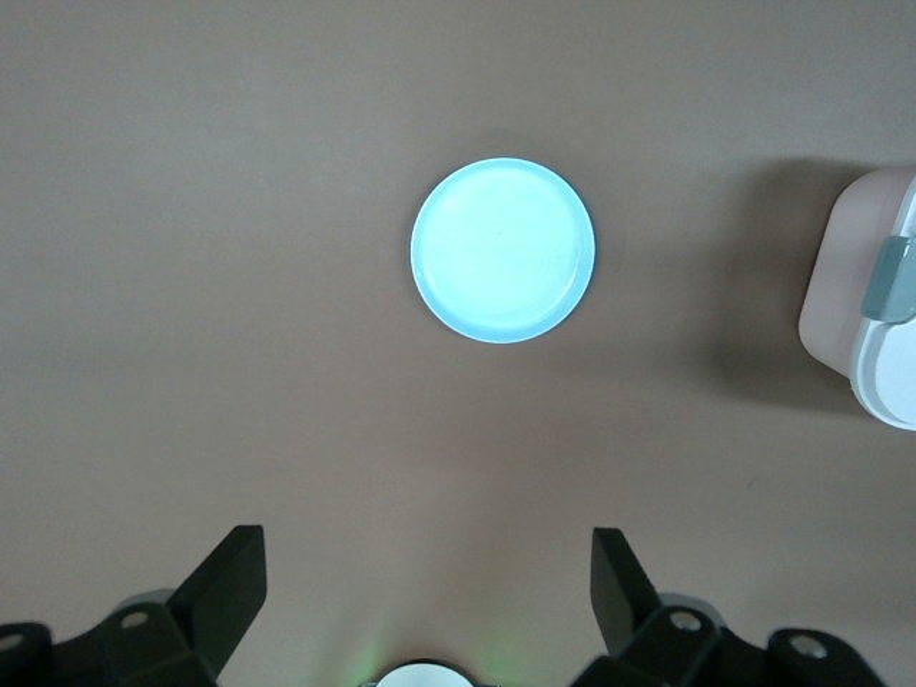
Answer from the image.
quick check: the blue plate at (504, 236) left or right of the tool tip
Right.
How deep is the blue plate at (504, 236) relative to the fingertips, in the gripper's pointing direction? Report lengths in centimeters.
Approx. 41.6 cm.
